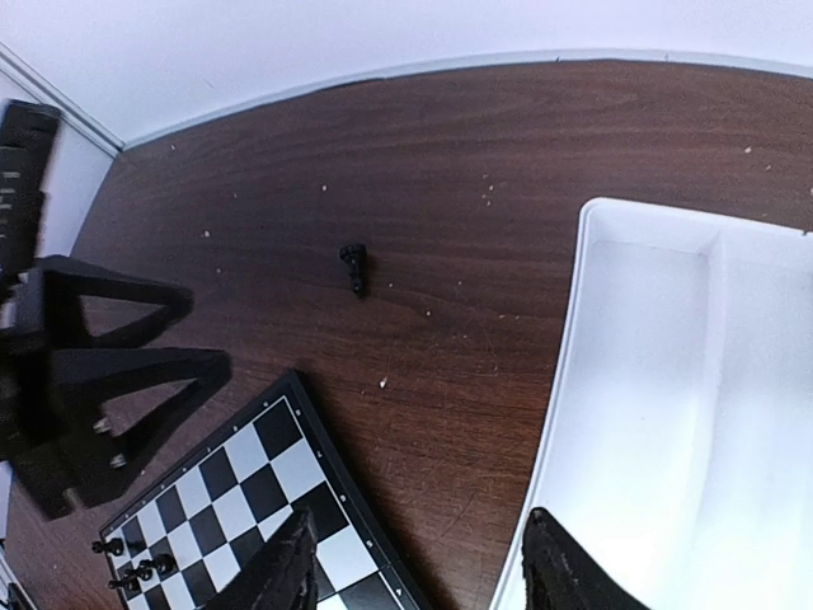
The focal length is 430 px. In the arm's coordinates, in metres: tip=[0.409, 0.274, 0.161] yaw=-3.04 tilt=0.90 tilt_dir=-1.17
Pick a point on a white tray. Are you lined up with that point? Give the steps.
White tray: at (673, 464)
Where the gripper would land if lowered vertically: (513, 503)
Gap right in the image ≈ 0.091 m
Gap up in the image ≈ 0.010 m
Image right, in the arm's axes = (cos(yaw), sin(yaw)) = (cos(-3.04), sin(-3.04)) = (-0.995, -0.101)
Image up, in the arm's axes = (-sin(yaw), cos(yaw)) = (0.101, -0.995)
Move = gap right * image right + gap up * image up = 0.091 * (-0.995, -0.101) + 0.010 * (0.101, -0.995) = (-0.090, -0.019) m
New position = tip + move = (0.409, 0.274) + (-0.090, -0.019) = (0.319, 0.255) m
Distance to move = sqrt((-0.090)^2 + (-0.019)^2) = 0.092 m
Lined up (within 0.02 m)? 0.092 >= 0.02, so no
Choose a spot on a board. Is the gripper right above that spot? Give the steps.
Board: at (269, 463)
Where the gripper would land if lowered vertically: (513, 503)
Gap right in the image ≈ -0.152 m
Gap up in the image ≈ 0.026 m
Image right, in the arm's axes = (cos(yaw), sin(yaw)) = (cos(-3.04), sin(-3.04)) = (-0.995, -0.101)
Image up, in the arm's axes = (-sin(yaw), cos(yaw)) = (0.101, -0.995)
Move = gap right * image right + gap up * image up = -0.152 * (-0.995, -0.101) + 0.026 * (0.101, -0.995) = (0.154, -0.011) m
New position = tip + move = (0.409, 0.274) + (0.154, -0.011) = (0.563, 0.263) m
Distance to move = sqrt(0.154^2 + (-0.011)^2) = 0.154 m
Lined up (within 0.02 m)? 0.154 >= 0.02, so no
